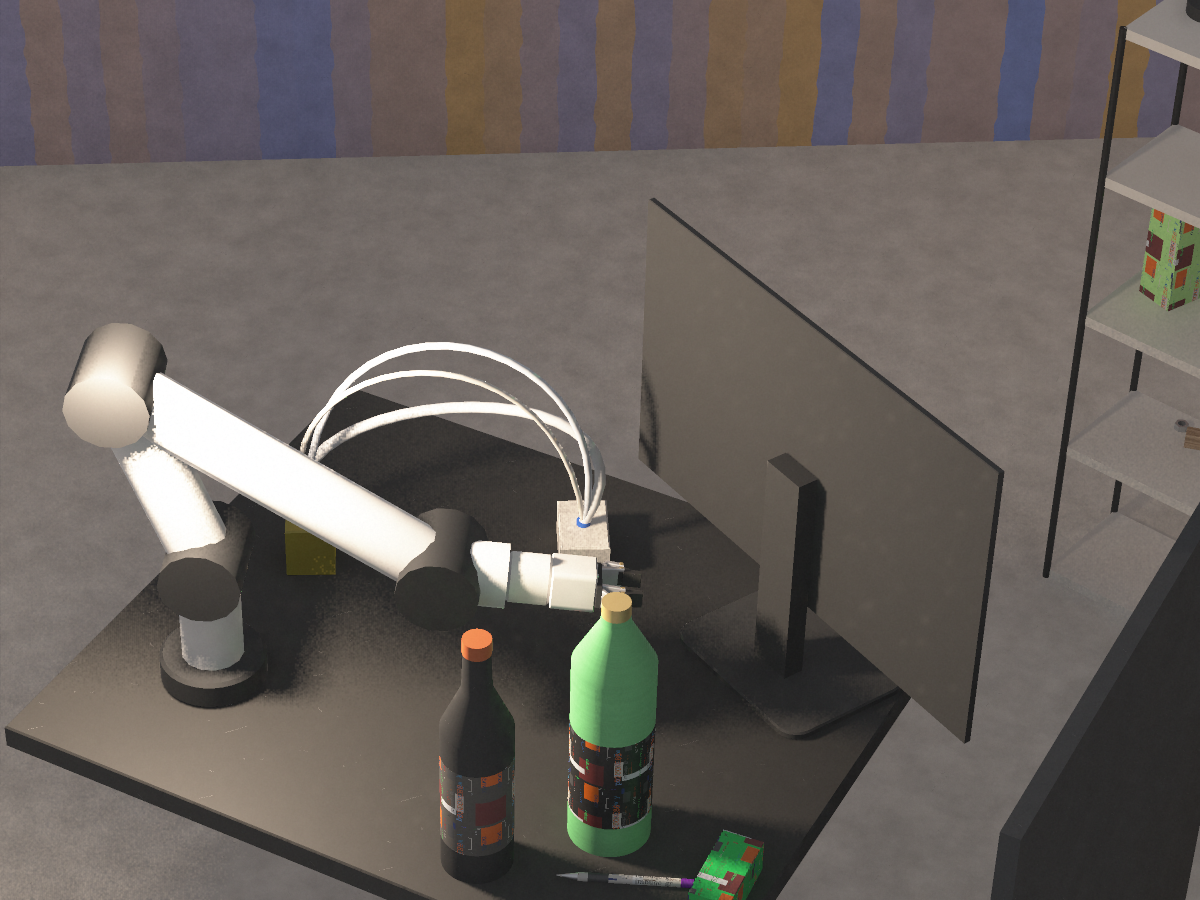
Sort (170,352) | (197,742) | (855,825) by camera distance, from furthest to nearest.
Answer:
1. (170,352)
2. (855,825)
3. (197,742)

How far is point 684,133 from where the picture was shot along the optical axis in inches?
235.87

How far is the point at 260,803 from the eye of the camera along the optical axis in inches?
131.83

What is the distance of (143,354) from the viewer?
128.37 inches

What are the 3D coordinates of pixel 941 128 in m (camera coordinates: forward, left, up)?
(6.032, -0.649, 0.611)

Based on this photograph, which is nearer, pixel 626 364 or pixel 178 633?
pixel 178 633

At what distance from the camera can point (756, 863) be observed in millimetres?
3255

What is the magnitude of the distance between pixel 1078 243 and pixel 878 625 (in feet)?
8.41

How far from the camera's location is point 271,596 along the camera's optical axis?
3614mm

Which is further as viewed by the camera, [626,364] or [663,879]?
[626,364]

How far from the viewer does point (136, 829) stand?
4544 millimetres

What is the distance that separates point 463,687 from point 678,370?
0.55 metres

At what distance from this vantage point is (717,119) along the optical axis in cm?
597.8

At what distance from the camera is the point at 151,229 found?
5.76 m

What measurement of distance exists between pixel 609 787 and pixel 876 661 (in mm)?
343

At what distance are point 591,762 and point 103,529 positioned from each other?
2023mm

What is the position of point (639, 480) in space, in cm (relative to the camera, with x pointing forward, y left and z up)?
(520.8, -6.5, -5.0)
